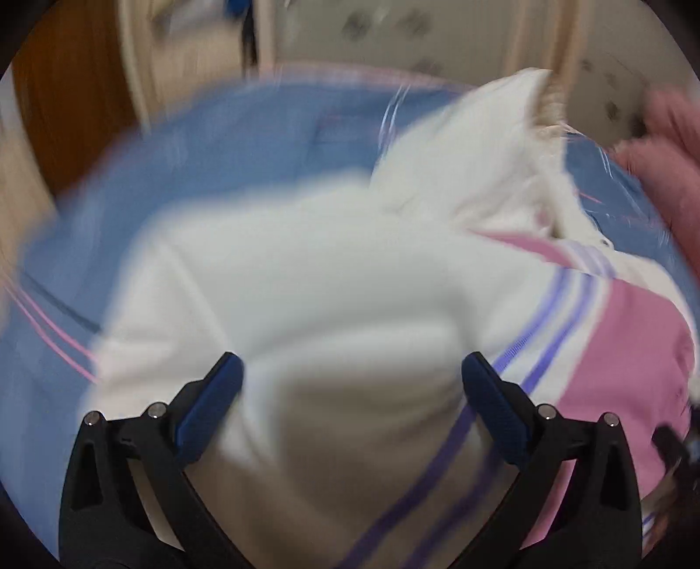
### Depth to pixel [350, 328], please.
Approx. 11.3 cm.

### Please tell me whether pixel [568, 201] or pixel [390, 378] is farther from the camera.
Pixel [568, 201].

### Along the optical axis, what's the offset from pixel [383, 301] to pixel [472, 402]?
Approx. -2.6 cm.

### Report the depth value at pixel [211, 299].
Approx. 11.9 cm.

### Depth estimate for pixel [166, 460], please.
Approx. 4.3 cm.

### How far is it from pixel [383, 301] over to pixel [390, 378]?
Approx. 3.4 cm.

